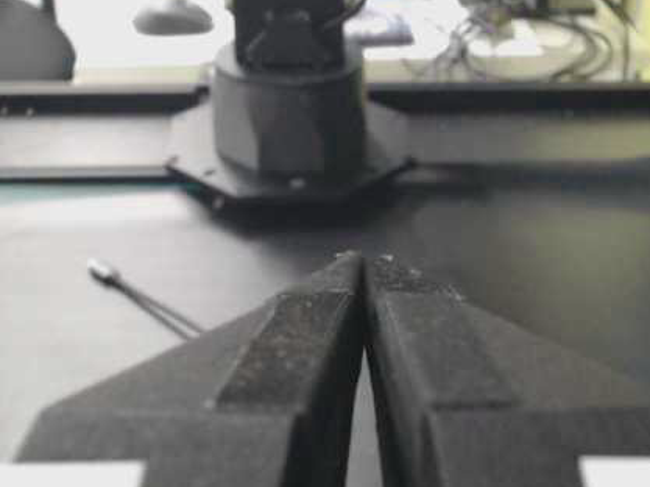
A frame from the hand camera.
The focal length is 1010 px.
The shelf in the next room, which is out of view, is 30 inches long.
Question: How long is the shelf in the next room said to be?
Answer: The shelf in the next room is said to be 30 inches long.

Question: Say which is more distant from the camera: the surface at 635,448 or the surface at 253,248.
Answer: Between the surface at 635,448 and the surface at 253,248, the greater distance from the camera belongs to the surface at 253,248.

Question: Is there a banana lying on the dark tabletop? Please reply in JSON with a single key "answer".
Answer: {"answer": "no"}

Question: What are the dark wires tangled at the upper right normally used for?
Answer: Wires like those are normally used to carry electrical power or signals between devices.

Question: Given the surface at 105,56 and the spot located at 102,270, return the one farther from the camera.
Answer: Given the surface at 105,56 and the spot located at 102,270, the farther one from the lens is the surface at 105,56.

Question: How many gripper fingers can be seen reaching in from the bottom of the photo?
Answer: There are two gripper fingers.

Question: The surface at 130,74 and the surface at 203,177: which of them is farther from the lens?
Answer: Of the pair the surface at 130,74 and the surface at 203,177, the one farther out is the surface at 130,74.

